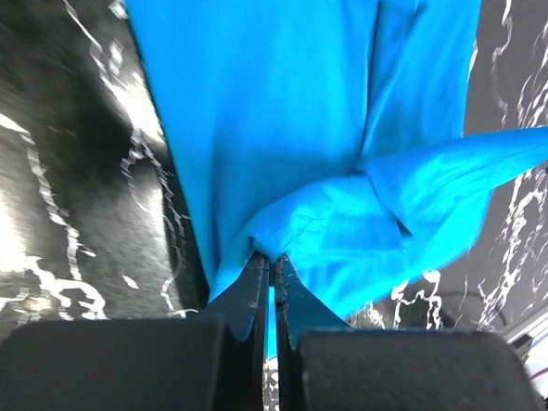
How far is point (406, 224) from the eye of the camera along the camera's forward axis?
0.678ft

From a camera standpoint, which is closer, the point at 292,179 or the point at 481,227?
the point at 292,179

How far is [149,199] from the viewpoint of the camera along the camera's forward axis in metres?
0.182

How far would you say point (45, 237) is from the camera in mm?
165

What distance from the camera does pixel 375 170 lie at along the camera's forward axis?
20.5 cm

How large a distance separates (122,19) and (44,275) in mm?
121

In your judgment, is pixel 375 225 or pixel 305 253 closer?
pixel 305 253

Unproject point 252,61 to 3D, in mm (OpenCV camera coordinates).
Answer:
(-10, -70, 176)

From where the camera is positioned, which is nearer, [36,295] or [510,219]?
[36,295]

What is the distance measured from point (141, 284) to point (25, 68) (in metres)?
0.114

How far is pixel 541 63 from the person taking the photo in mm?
302

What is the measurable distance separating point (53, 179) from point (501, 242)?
0.417 meters

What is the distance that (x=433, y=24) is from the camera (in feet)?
0.710

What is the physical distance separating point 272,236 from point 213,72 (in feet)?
0.270

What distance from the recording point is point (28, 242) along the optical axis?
0.532 feet

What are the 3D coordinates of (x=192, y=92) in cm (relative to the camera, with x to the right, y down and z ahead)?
(-3.8, -5.2, 16.8)

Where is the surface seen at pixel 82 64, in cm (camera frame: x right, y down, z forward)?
(-7.8, -5.8, 14.8)

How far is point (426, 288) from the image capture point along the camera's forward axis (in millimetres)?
346

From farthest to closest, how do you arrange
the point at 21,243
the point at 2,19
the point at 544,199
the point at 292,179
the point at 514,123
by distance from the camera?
the point at 544,199
the point at 514,123
the point at 292,179
the point at 21,243
the point at 2,19

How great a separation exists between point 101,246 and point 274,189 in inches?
3.67

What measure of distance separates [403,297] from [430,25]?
0.745ft

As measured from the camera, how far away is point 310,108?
19.8cm

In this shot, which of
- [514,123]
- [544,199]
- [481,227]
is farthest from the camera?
[544,199]
